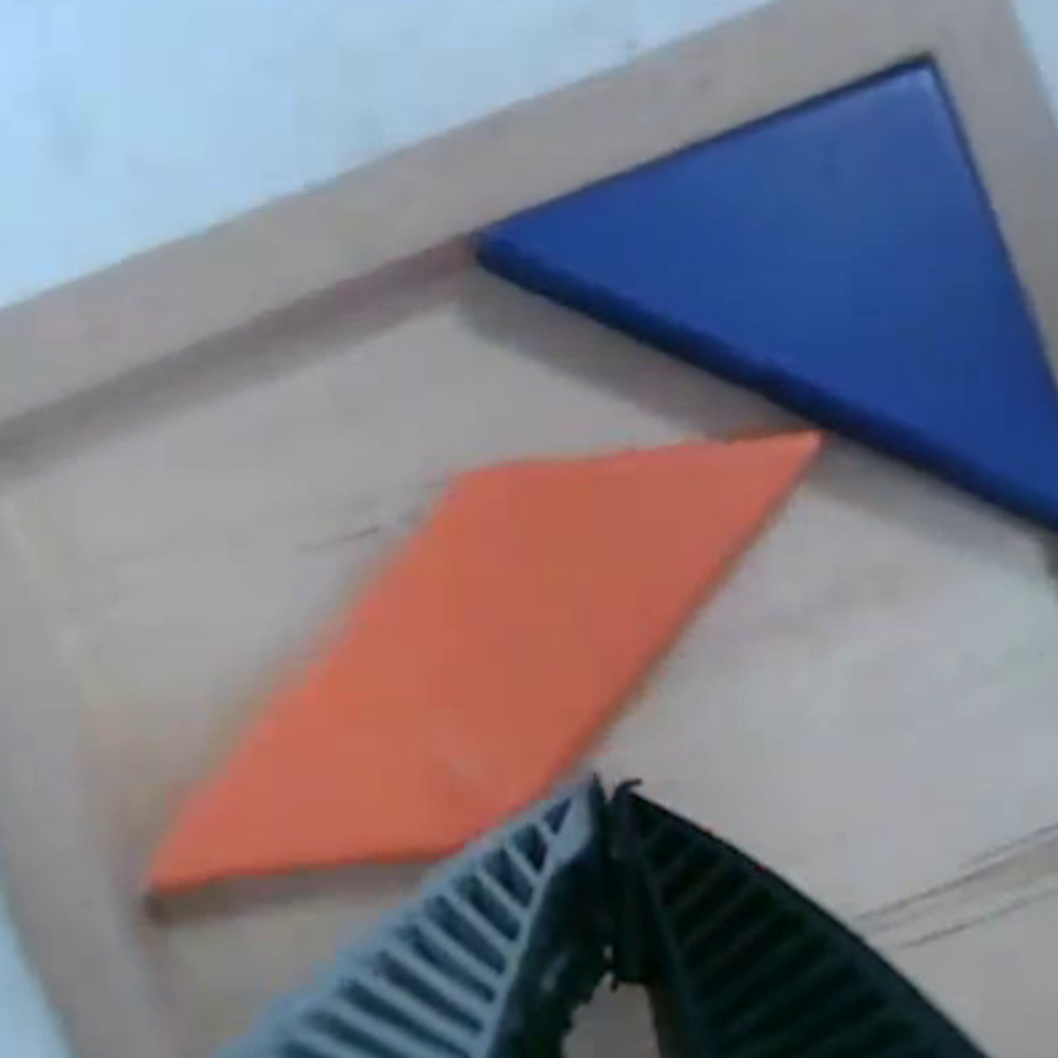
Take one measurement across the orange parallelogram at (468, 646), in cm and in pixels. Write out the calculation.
Physical size: about 2.7 cm
Opposite edges: (380, 570), (587, 749)
Size in the image = sqrt((587 - 380)^2 + (749 - 570)^2) = 274 px
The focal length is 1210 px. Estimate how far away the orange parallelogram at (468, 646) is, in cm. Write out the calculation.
Distance from the camera = focal length * physical size / size in the image = 1210 * 2.7 / 274 = 11.9 cm
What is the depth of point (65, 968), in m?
0.12
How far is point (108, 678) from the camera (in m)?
0.12
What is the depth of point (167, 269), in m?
0.11
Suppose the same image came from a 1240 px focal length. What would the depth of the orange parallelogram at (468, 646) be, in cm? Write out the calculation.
Distance from the camera = focal length * physical size / size in the image = 1240 * 2.7 / 274 = 12.2 cm
